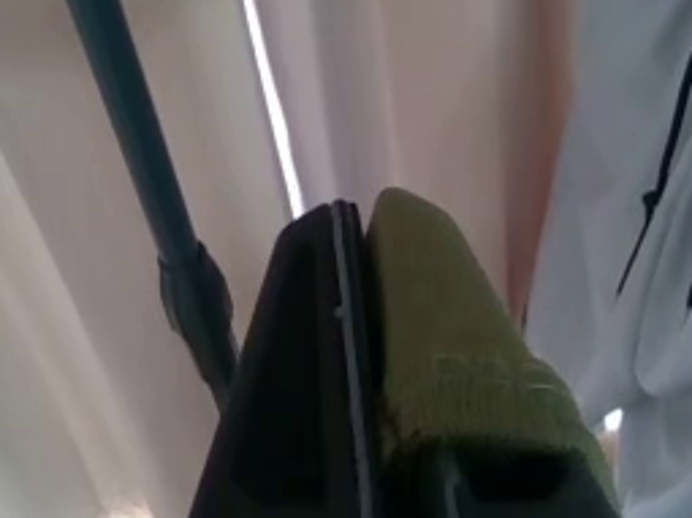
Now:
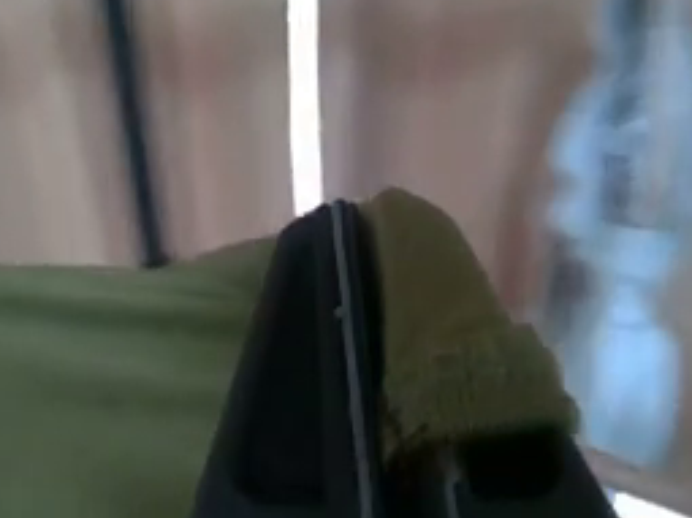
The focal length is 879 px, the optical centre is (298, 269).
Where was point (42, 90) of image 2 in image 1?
out of view
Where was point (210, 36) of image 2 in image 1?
out of view
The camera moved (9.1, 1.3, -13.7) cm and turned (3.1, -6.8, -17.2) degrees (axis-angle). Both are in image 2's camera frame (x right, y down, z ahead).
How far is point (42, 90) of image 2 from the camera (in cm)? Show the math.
Match in image 1: out of view, so can't triangulate
Depth by eye ≈ 74.7 cm
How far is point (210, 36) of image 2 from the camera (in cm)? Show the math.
Match in image 1: out of view, so can't triangulate
Depth by eye ≈ 70.7 cm
